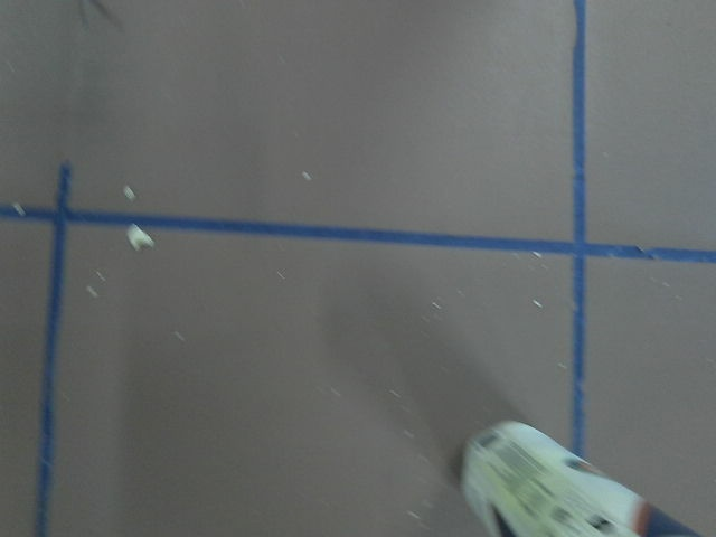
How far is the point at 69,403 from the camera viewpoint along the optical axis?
39.2 centimetres

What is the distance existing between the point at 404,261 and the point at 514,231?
8.9 cm

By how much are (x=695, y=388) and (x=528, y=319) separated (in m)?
0.141

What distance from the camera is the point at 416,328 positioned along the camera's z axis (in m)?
0.401

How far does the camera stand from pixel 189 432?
0.393m

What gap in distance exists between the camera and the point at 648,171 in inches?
16.20

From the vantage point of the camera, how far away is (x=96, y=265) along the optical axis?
0.399 meters

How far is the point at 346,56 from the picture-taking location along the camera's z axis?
41.1 cm

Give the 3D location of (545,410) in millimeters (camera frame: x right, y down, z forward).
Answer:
(144, 107, 399)

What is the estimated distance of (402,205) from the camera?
406 mm

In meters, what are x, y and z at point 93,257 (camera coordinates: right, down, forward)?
(-0.203, -0.010, 0.399)

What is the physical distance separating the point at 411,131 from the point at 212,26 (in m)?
0.178

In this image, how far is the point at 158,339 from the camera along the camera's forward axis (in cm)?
39.7

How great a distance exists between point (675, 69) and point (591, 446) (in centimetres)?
30.8

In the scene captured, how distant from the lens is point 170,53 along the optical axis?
0.408 metres

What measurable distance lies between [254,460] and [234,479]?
0.021m

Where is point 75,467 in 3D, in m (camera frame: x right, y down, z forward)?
(-0.213, 0.148, 0.390)

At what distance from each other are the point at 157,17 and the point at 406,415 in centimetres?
36.8
